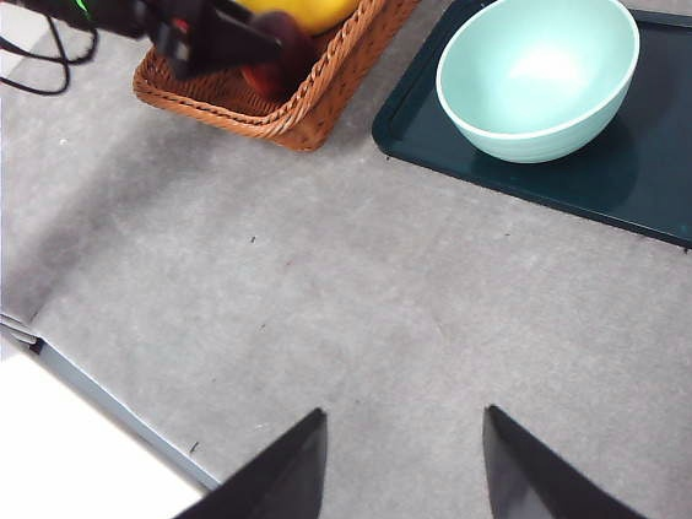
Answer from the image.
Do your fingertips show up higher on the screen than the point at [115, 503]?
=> Yes
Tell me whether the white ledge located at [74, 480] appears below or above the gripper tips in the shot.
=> Below
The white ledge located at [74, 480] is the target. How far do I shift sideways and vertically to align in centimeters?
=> 23 centimetres left, then 19 centimetres down
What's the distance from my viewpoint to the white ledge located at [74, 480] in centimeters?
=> About 39 centimetres
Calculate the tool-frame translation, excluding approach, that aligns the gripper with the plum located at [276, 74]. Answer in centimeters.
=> 10 centimetres left, then 7 centimetres up
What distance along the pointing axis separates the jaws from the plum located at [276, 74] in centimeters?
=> About 35 centimetres
